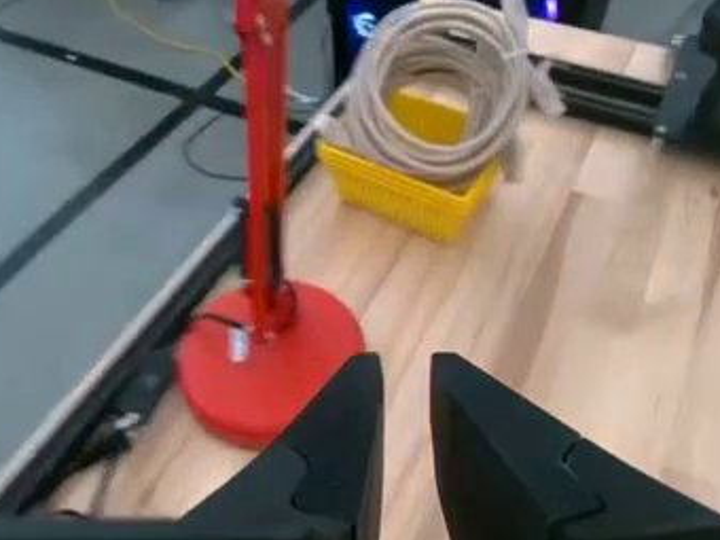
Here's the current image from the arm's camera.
1. Find the depth of pixel x=450, y=170. Report lengths in meters. Roughly is fine. Tell me briefly.
Close to 0.59 m.
2. Find the depth of pixel x=248, y=126. Report lengths in meters. Roughly is fine. Tell me briefly.
Close to 0.40 m.
3. Find the depth of pixel x=39, y=81. Report lengths in meters. Roughly is fine. Tell me briefly.
Close to 2.32 m.
4. Find the depth of pixel x=329, y=15. Report lengths in meters. Roughly is fine. Tell me briefly.
Close to 1.41 m.
